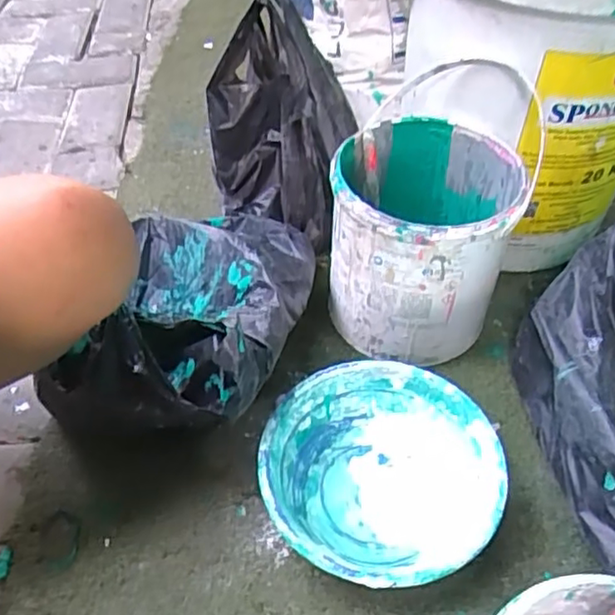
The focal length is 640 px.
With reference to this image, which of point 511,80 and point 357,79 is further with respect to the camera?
point 357,79

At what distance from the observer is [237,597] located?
0.52 metres

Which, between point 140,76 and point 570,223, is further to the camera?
point 140,76

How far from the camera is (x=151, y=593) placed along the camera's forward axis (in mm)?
523

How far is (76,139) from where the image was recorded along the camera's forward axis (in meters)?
1.01

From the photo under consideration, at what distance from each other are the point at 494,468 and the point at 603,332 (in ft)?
0.49

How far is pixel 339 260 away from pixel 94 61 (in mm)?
810

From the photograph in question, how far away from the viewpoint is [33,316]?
0.38m

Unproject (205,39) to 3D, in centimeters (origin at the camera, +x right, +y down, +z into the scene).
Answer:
(-18.6, -48.8, 117.0)

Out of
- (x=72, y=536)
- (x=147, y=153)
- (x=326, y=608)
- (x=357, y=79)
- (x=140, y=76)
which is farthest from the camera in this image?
(x=140, y=76)

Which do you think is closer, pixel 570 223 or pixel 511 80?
pixel 511 80

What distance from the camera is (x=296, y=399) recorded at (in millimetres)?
573

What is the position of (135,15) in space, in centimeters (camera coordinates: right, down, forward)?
(-35.7, -60.5, 133.0)

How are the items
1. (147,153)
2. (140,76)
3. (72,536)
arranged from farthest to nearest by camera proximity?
1. (140,76)
2. (147,153)
3. (72,536)

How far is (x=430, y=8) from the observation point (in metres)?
0.63

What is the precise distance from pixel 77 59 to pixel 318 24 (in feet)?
1.91

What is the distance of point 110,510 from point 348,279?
315 millimetres

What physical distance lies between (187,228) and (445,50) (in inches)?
12.39

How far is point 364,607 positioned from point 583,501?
7.57 inches

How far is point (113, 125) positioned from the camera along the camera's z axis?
1025 millimetres

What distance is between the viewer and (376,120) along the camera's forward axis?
65.8cm

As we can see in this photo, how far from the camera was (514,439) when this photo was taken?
2.051 feet

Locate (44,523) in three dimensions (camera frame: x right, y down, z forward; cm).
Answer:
(-24.1, 19.9, 58.0)
